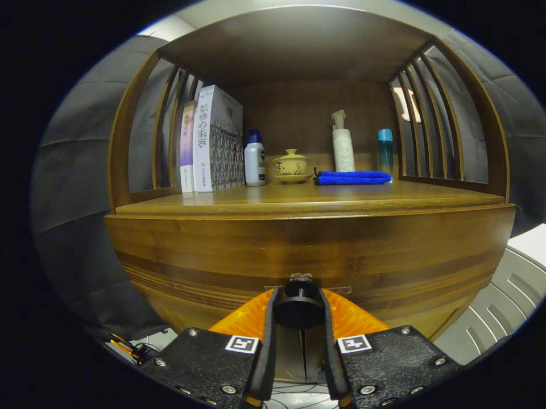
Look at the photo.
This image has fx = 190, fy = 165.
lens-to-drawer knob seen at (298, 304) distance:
120 millimeters
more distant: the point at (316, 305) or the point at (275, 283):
The point at (275, 283)
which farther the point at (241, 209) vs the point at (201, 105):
The point at (201, 105)
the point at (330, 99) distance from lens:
443 millimeters
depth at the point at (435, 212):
124 millimeters
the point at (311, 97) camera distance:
452 millimeters
